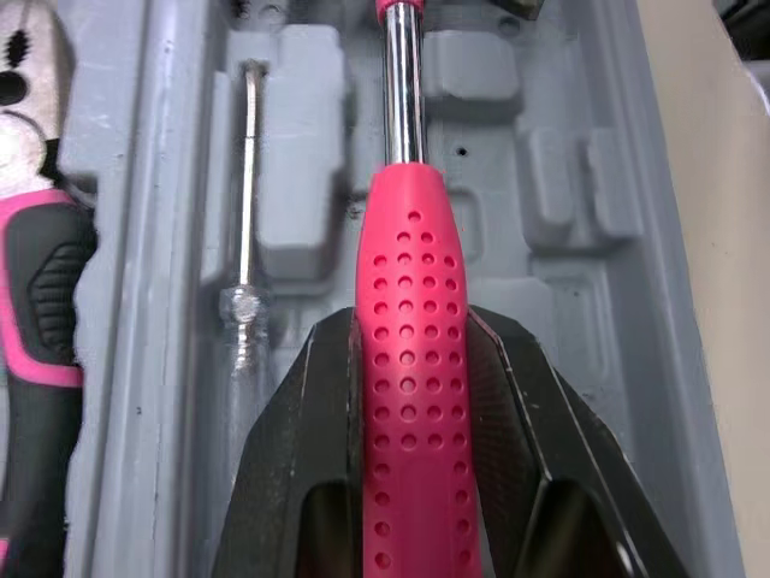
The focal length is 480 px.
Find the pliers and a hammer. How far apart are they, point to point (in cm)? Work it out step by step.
Pliers: pixel (37, 301), depth ≈ 9.1 cm
Hammer: pixel (413, 240), depth ≈ 8.9 cm
Difference across the image ≈ 7.3 cm
Depth difference = 9.1 - 8.9 = 0.2 cm
Straight-line distance = √(difference across the image² + depth difference²) = √(7.3² + 0.2²) = 7.3 cm
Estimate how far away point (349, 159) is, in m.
0.111
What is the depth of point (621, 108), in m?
0.114
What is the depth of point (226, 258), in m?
0.098
